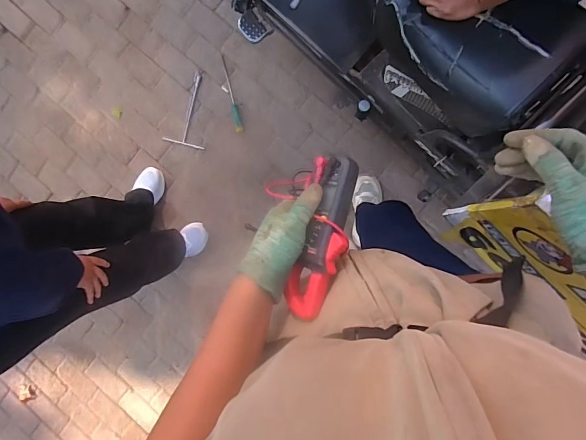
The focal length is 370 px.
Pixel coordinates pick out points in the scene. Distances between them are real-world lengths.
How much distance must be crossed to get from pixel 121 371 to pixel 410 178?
1.465 metres

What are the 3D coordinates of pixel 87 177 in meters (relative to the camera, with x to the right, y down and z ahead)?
(-0.883, -0.185, 1.542)

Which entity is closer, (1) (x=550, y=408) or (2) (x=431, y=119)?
(1) (x=550, y=408)

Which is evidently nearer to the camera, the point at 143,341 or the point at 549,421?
the point at 549,421

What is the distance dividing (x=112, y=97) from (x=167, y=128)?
10.68 inches

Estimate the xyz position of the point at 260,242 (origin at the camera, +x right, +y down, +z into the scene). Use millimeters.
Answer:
(-37, 23, 402)

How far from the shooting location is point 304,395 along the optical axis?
233 millimetres

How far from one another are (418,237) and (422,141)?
0.849 ft

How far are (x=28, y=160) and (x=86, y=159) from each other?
0.268 m

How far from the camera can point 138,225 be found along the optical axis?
1.378 metres

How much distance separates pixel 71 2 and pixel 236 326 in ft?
5.475

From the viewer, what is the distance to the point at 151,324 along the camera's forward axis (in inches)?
62.40

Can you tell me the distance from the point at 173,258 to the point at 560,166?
1.237 meters

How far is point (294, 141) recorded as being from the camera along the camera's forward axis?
1.451m

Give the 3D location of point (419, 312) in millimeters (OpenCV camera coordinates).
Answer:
(123, 89, 367)

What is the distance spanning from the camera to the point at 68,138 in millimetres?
1520

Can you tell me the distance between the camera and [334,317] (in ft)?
1.295

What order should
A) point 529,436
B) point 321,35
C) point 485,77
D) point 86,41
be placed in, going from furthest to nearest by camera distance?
point 86,41
point 321,35
point 485,77
point 529,436

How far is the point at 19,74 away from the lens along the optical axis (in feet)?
4.893

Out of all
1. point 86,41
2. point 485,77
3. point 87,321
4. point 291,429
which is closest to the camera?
point 291,429

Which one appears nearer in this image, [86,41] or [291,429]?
[291,429]

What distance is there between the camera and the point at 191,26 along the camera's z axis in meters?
1.388

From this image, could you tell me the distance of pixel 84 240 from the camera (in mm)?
1192
